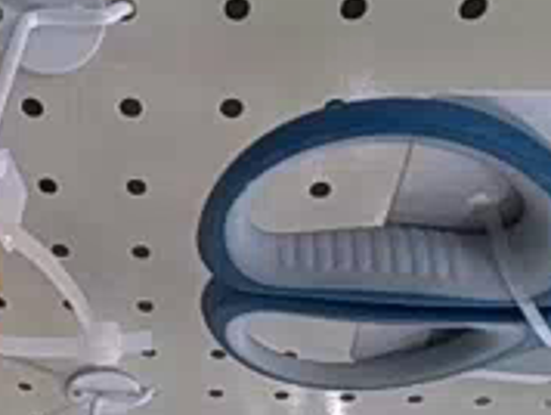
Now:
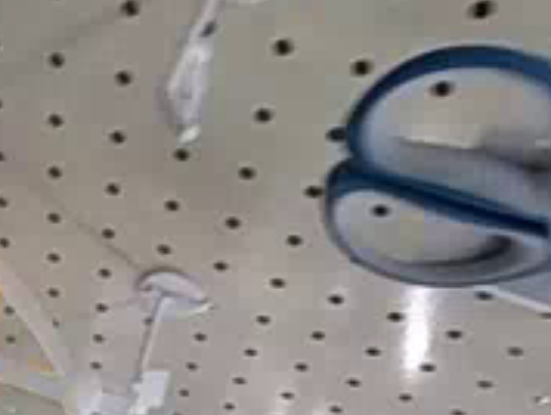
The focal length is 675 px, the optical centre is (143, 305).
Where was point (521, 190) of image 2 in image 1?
[466, 268]
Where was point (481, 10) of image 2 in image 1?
[352, 9]
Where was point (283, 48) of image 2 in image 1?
[130, 109]
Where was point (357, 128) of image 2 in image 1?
[215, 243]
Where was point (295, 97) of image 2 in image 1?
[165, 160]
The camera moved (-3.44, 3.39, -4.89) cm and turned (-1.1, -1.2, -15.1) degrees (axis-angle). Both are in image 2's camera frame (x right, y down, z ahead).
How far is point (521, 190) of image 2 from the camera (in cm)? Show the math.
Same point in image 1: (466, 268)
Lens distortion: small
Corrected for the turn = (466, 268) rotated by (1.1, 1.2, 15.1) degrees = (484, 343)
Parallax in y = 343 - 190 = 153 px
Pixels from centre = 343 - 305 = 38 px
Depth = (focal length * move down - pixels from centre * move ahead) / parallax = (675 * 3.39 - 38 * (-4.89)) / 153 = (2288.25 - (-185.82)) / 153 = 2474.07 / 153 = 16.2 cm
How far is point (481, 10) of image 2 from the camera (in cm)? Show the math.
Same point in image 1: (352, 9)
Lens distortion: small
Corrected for the turn = (352, 9) rotated by (1.1, 1.2, 15.1) degrees = (442, 59)
Parallax in y = 59 - 10 = 49 px
Pixels from centre = 59 - 305 = -246 px
Depth = (focal length * move down - pixels from centre * move ahead) / parallax = (675 * 3.39 - (-246) * (-4.89)) / 49 = (2288.25 - 1202.94) / 49 = 1085.31 / 49 = 22.1 cm
